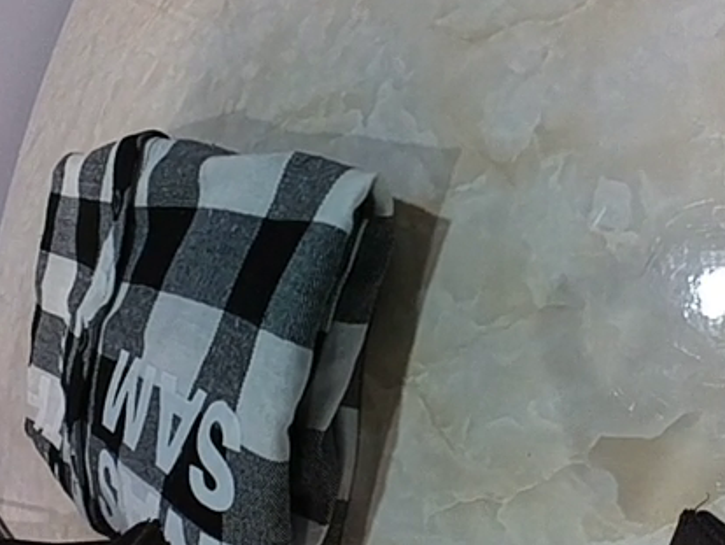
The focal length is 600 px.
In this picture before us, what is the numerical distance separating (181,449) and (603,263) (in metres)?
0.156

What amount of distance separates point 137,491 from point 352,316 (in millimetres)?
117

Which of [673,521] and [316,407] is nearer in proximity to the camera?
[673,521]

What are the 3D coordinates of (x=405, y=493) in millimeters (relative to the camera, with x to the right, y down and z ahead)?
(14, 74, 192)

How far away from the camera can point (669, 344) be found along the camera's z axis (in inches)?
5.72

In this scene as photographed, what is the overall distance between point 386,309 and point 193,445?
84mm

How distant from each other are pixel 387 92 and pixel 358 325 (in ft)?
0.337

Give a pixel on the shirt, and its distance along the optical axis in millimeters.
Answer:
(204, 344), 216 millimeters

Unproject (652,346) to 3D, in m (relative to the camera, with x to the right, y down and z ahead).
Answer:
(0.078, 0.021, 0.149)

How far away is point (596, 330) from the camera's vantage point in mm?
161

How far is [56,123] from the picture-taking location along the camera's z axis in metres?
0.587

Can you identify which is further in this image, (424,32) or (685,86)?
(424,32)

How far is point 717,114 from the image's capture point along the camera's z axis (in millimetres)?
147

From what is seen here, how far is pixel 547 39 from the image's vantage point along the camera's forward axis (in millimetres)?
193

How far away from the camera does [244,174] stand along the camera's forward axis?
23.0 centimetres

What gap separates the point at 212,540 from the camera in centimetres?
18.4

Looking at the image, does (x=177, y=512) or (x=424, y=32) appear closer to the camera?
(x=177, y=512)

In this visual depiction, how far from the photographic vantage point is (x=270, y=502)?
17.4cm
